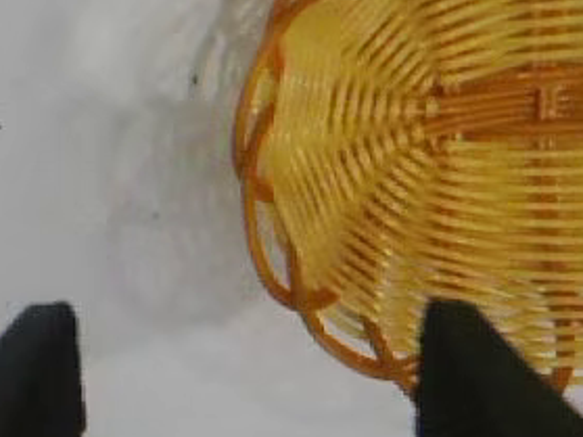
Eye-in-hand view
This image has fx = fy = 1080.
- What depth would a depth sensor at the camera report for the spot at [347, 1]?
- approximately 22.4 cm
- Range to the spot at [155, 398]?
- approximately 26.6 cm
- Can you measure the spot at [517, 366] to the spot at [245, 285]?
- approximately 15.9 cm
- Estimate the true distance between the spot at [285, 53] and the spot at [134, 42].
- approximately 4.4 cm
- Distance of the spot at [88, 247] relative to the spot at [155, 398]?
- approximately 4.1 cm
